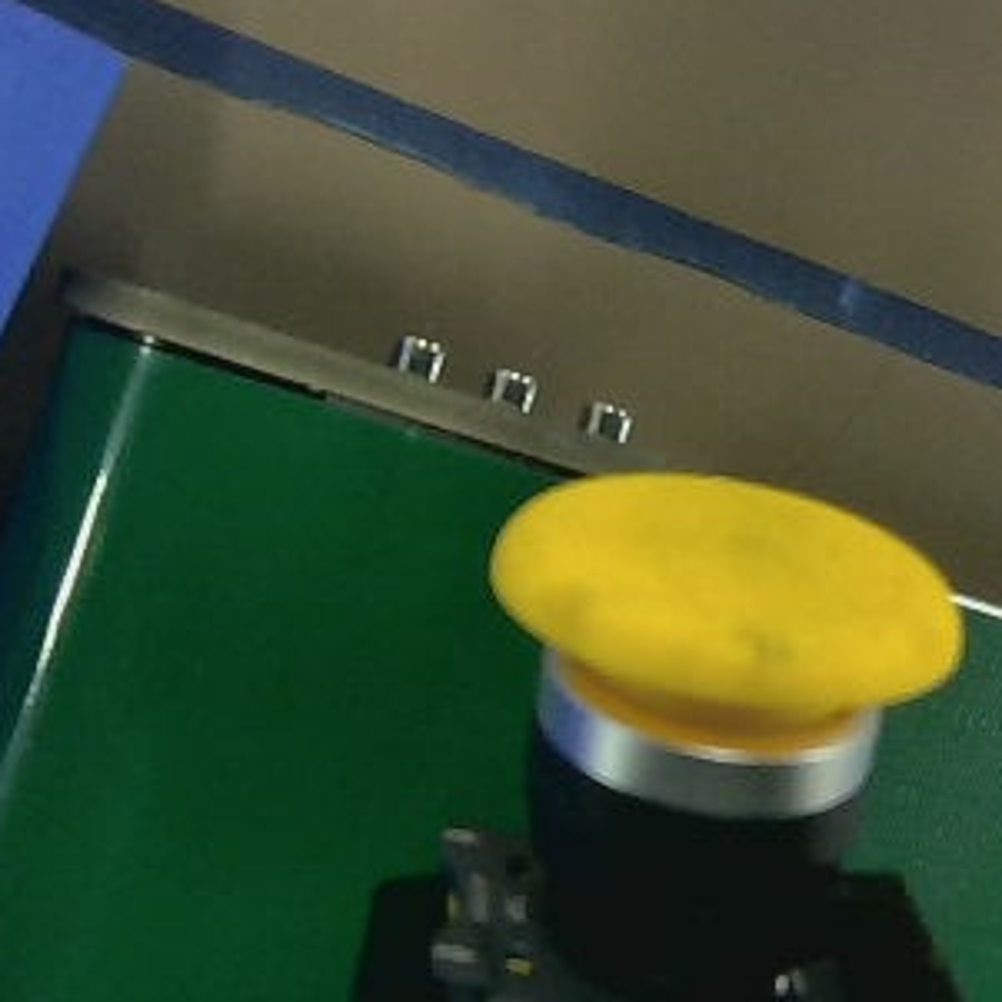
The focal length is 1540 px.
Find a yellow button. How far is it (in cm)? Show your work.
Pixel: (740, 614)
Opposite edges: (492, 553), (954, 668)
Apparent span = sqrt((954 - 492)^2 + (668 - 553)^2) = 476 px
Physical span: about 4.4 cm
Distance = focal length * physical span / apparent span = 1540 * 4.4 / 476 = 14.2 cm
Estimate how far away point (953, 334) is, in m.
0.30
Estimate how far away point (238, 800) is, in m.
0.20
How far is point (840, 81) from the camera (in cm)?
29.0
